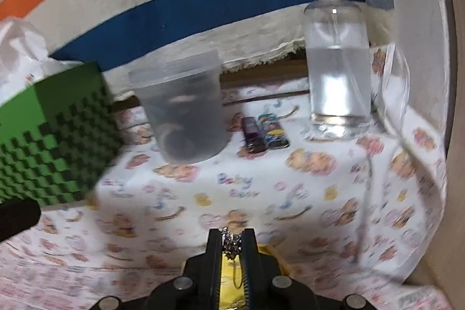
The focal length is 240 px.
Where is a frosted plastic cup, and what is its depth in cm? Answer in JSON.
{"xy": [178, 95], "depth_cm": 20.4}
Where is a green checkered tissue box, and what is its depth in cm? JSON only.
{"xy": [49, 143], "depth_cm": 18.2}
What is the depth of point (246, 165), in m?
0.225
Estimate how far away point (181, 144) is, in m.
0.234
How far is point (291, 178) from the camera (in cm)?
22.2
